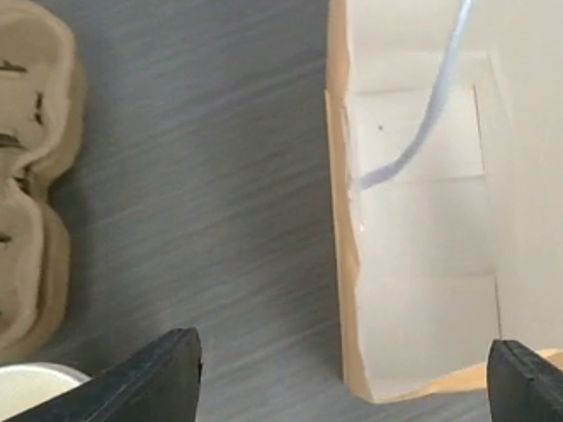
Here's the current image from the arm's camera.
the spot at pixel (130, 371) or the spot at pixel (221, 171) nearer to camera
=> the spot at pixel (130, 371)
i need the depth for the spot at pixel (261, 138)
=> roughly 48.9cm
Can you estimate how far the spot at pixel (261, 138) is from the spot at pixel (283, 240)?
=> roughly 7.6cm
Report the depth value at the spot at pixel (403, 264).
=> roughly 46.2cm
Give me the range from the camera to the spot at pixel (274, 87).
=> roughly 49.7cm
